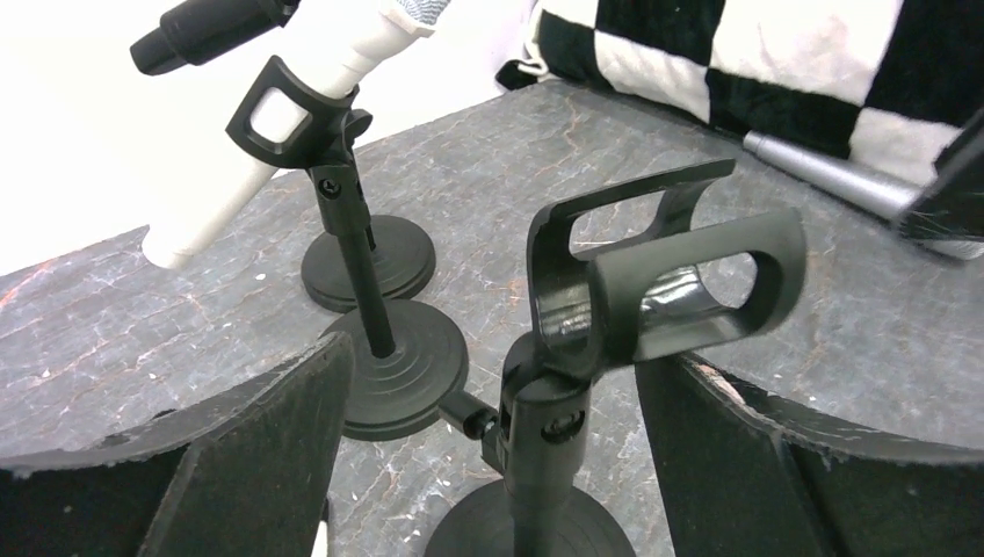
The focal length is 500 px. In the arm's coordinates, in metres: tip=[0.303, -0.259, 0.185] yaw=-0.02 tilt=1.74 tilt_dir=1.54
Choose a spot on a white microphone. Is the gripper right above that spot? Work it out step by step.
White microphone: at (381, 28)
Going straight down, the gripper lands at: (497, 397)
Gap right in the image ≈ -0.039 m
Gap up in the image ≈ 0.100 m
Image right, in the arm's axes = (cos(yaw), sin(yaw)) = (cos(-0.02), sin(-0.02)) = (1.000, -0.020)
Image up, in the arm's axes = (-sin(yaw), cos(yaw)) = (0.020, 1.000)
Move = gap right × image right + gap up × image up = -0.039 × (1.000, -0.020) + 0.100 × (0.020, 1.000) = (-0.037, 0.101) m
Target = tip + move = (0.303, -0.259) + (-0.037, 0.101) = (0.266, -0.158) m
Length of the move = √((-0.037)² + 0.101²) = 0.108 m
Lined up (within 0.02 m)? 0.108 ≥ 0.02, so no
